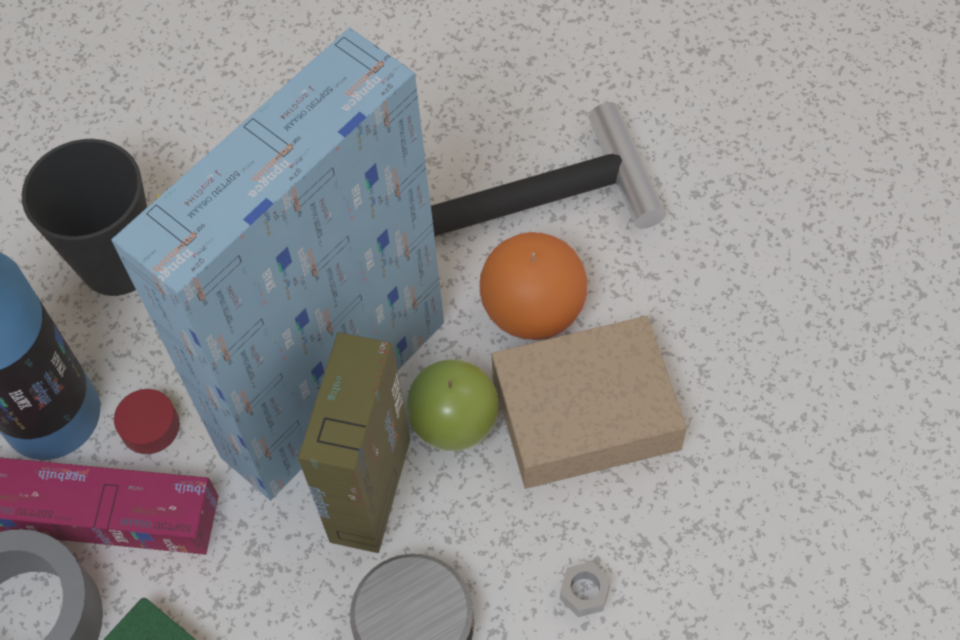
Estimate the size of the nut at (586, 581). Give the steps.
Actual size: about 4.0 cm
Edge pixels: (577, 616), (591, 562)
Size in pixels = sqrt((591 - 577)^2 + (616 - 562)^2) = 56 px
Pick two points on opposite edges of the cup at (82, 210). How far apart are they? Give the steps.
Actual size: about 10.1 cm
Edge pixels: (74, 270), (92, 139)
Size in pixels = sqrt((92 - 74)^2 + (270 - 139)^2) = 132 px
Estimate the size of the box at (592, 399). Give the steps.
Actual size: about 12.4 cm
Edge pixels: (505, 421), (669, 381)
Size in pixels = sqrt((669 - 505)^2 + (421 - 381)^2) = 169 px
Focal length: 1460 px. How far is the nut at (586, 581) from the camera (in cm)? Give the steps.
Distance from the camera = focal length * actual size / size in pixels = 1460 * 4.0 / 56 = 104.3 cm
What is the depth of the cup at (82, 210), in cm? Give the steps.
Distance from the camera = focal length * actual size / size in pixels = 1460 * 10.1 / 132 = 111.7 cm
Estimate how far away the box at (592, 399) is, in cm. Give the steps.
Distance from the camera = focal length * actual size / size in pixels = 1460 * 12.4 / 169 = 107.1 cm
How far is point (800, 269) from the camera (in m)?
1.153
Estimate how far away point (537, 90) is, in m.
1.243
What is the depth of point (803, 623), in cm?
102.1
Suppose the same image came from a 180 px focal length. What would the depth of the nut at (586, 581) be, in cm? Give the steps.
Distance from the camera = focal length * actual size / size in pixels = 180 * 4.0 / 56 = 12.9 cm
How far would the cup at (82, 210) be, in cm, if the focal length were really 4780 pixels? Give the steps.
Distance from the camera = focal length * actual size / size in pixels = 4780 * 10.1 / 132 = 365.7 cm
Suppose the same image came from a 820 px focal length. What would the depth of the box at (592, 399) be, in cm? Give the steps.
Distance from the camera = focal length * actual size / size in pixels = 820 * 12.4 / 169 = 60.2 cm
